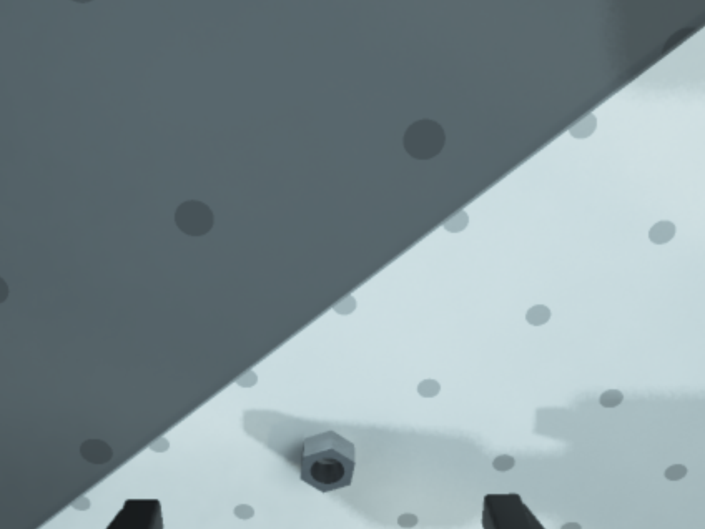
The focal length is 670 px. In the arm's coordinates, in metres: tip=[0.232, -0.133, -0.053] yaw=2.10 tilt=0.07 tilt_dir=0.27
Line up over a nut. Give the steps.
Nut: pixel (328, 471)
Spot straight below the gripper: (322, 392)
Error right in the image ~ 0.001 m
Error up in the image ~ -0.024 m
Image right, in the arm's axes = (cos(yaw), sin(yaw)) = (cos(2.10), sin(2.10)) = (-0.505, 0.863)
Image up, in the arm's axes = (-sin(yaw), cos(yaw)) = (-0.863, -0.505)
Move = error right * image right + error up * image up = 0.001 * (-0.505, 0.863) + (-0.024) * (-0.863, -0.505) = (0.020, 0.013) m
Target = tip + move = (0.232, -0.133) + (0.020, 0.013) = (0.252, -0.120) m
Distance to move = sqrt(0.020**2 + 0.013**2) = 0.024 m
Lined up to begin with (within 0.02 m)? 0.024 >= 0.02, so no
